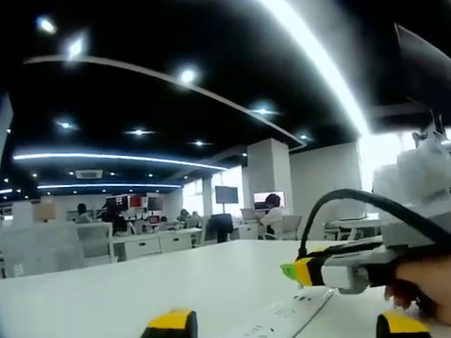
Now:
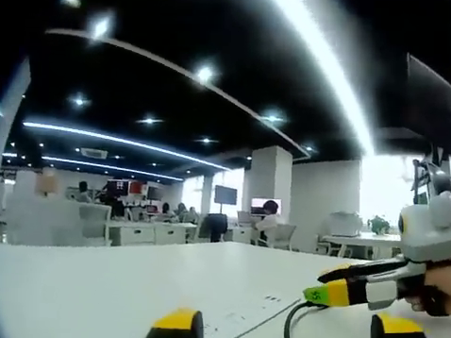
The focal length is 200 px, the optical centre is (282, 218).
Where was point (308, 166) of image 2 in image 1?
[305, 155]
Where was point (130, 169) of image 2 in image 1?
[127, 183]
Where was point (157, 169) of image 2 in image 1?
[154, 179]
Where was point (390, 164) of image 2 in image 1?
[387, 142]
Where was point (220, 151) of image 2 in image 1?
[215, 152]
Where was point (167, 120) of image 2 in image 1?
[158, 130]
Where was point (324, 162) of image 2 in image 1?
[320, 149]
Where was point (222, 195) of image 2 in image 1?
[223, 195]
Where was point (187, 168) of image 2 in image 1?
[184, 174]
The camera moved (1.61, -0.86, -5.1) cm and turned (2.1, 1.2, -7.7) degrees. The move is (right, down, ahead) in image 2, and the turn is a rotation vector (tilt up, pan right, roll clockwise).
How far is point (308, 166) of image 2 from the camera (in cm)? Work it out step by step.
Same point in image 1: (305, 155)
Lens distortion: small
Corrected for the turn = (305, 155) rotated by (-2.1, -1.2, 7.7) degrees = (308, 166)
Parallax in x = 308 - 308 = 0 px, too small to triangulate
Depth ≈ 573.8 cm
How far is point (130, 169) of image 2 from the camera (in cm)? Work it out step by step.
Same point in image 1: (127, 183)
Lens distortion: too large to triangulate
Depth ≈ 503.6 cm
